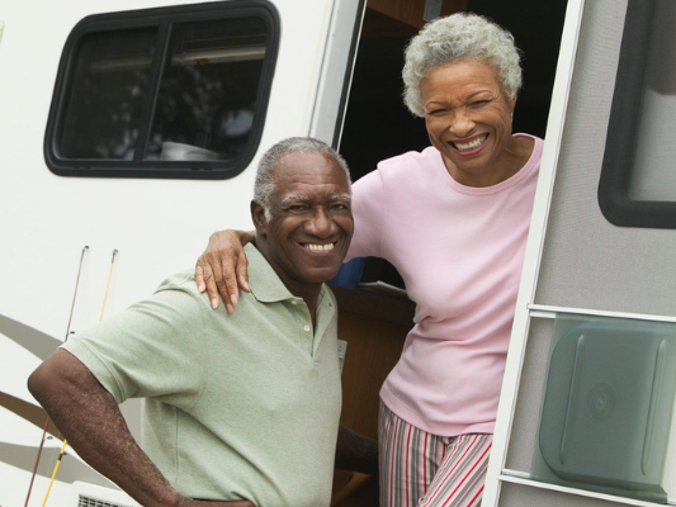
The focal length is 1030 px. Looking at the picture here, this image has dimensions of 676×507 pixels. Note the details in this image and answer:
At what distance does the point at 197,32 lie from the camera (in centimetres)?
343

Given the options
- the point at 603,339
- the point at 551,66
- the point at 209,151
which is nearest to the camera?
the point at 603,339

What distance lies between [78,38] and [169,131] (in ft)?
2.12

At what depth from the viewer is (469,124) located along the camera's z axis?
2.33 metres

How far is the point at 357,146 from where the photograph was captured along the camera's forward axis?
18.4 feet

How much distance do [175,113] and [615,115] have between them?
1.74 metres

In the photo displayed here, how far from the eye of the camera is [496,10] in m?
4.75

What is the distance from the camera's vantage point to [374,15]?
373 cm

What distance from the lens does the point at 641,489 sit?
1.96 meters

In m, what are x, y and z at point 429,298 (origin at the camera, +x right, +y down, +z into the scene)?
(0.22, 0.11, 2.48)

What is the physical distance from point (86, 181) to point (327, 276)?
4.93 feet

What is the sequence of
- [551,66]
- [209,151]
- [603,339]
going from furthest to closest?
[551,66]
[209,151]
[603,339]

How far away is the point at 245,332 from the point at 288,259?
0.75 ft

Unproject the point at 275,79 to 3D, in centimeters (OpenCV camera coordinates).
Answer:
(-19, -53, 312)

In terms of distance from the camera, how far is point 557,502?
2064 mm

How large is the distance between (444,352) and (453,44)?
2.42 ft

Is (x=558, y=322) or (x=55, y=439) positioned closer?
(x=558, y=322)

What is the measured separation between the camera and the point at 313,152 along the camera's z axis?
2.43 meters

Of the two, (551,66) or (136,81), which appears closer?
(136,81)

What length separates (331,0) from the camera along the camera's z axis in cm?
302

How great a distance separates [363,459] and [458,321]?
659mm

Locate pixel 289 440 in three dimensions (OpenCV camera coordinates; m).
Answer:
(-0.11, 0.41, 2.25)

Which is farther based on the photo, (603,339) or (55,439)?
(55,439)
